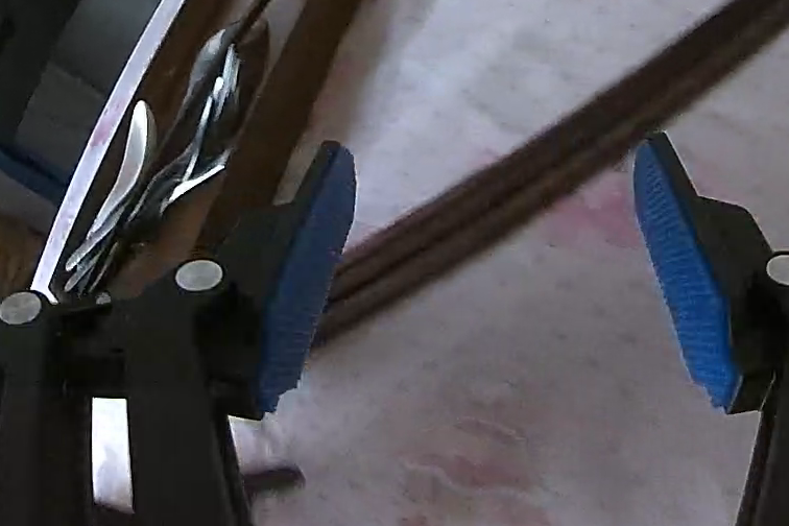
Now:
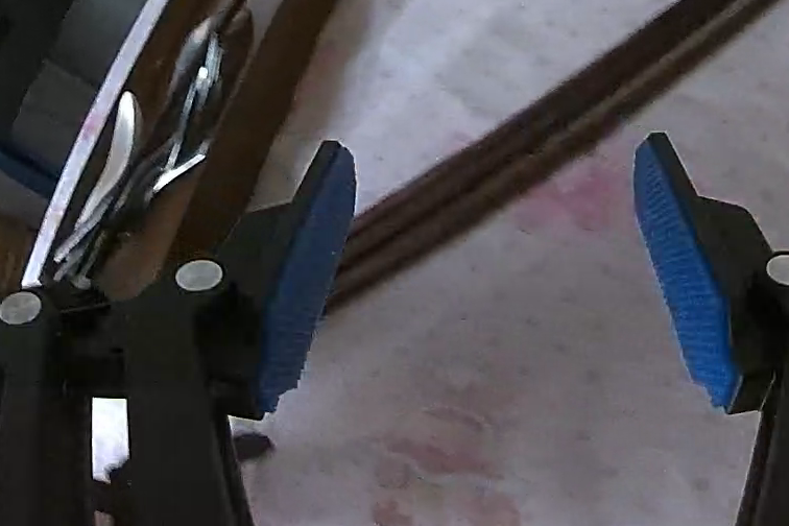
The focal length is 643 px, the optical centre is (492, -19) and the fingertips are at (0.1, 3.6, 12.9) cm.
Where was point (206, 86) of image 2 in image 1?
[222, 97]
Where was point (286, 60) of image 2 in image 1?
[304, 73]
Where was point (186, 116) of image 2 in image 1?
[202, 126]
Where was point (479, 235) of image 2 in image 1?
[507, 250]
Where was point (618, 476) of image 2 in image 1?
[649, 486]
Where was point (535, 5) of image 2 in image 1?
[561, 20]
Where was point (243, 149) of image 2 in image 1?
[262, 162]
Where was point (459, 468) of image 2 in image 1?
[490, 481]
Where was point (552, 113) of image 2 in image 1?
[579, 129]
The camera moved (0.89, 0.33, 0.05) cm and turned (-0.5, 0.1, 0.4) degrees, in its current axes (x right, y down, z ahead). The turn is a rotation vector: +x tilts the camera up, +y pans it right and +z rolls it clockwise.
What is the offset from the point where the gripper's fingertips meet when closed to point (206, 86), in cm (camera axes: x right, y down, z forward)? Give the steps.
In image 1: (222, 97)
Lens distortion: too large to triangulate
Depth by eye: about 29.6 cm
Right of the camera: about -14.3 cm
Down from the camera: about 5.3 cm
Offset = (right, down, depth) - fingertips = (-14.3, 5.3, 29.6) - (0.1, 3.6, 12.9) = (-14.4, 1.7, 16.7) cm
Between the fingers? no
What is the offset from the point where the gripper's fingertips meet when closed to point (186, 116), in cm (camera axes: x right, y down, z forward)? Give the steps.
In image 1: (202, 126)
Lens distortion: too large to triangulate
Depth by eye: about 29.4 cm
Right of the camera: about -15.5 cm
Down from the camera: about 6.8 cm
Offset = (right, down, depth) - fingertips = (-15.5, 6.8, 29.4) - (0.1, 3.6, 12.9) = (-15.6, 3.2, 16.5) cm
Between the fingers? no
